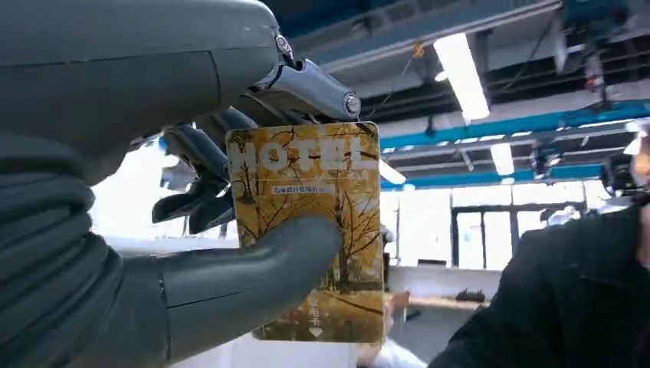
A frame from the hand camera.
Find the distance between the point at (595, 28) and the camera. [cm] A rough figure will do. Depth: 163 cm.
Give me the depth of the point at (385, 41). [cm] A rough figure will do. About 235 cm from the camera.
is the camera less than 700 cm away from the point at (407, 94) Yes
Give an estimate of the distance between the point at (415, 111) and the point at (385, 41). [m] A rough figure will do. Somewhere around 1.30 m.
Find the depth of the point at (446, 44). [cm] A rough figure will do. About 222 cm from the camera.
